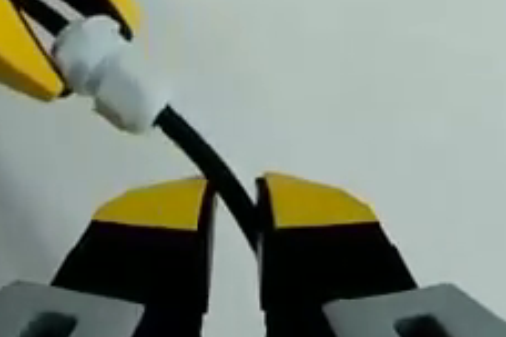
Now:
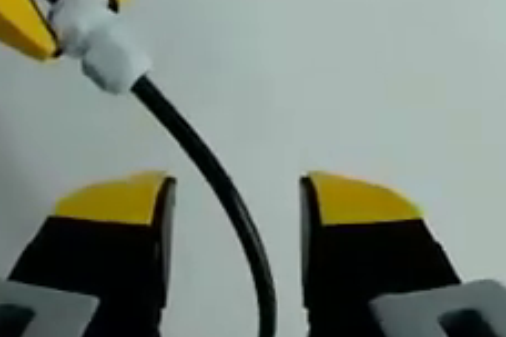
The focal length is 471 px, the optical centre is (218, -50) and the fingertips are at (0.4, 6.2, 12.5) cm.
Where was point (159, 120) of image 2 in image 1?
[178, 144]
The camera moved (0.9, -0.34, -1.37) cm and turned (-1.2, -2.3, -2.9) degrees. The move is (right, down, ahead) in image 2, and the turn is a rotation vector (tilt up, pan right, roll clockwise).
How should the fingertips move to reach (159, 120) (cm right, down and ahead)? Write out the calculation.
In image 1: (178, 144)
Lens distortion: large, but it has little effect on this depth
Corrected for the turn = (178, 144) rotated by (1.2, 2.3, 2.9) degrees = (188, 130)
Parallax in x = 188 - 159 = 29 px
Pixels from centre = 188 - 218 = -30 px
Depth = (focal length · move right - pixels from centre · move ahead) / parallax = (471 · 0.9 - (-30) · (-1.37)) / 29 = (423.9 - 41.1) / 29 = 382.8 / 29 = 13.2 cm
Right of the camera ≈ -1.7 cm
Down from the camera ≈ 5.0 cm
Offset = (right, down, depth) - fingertips = (-1.7, 5.0, 13.2) - (0.4, 6.2, 12.5) = (-2.1, -1.2, 0.7) cm
Between the fingers? maybe
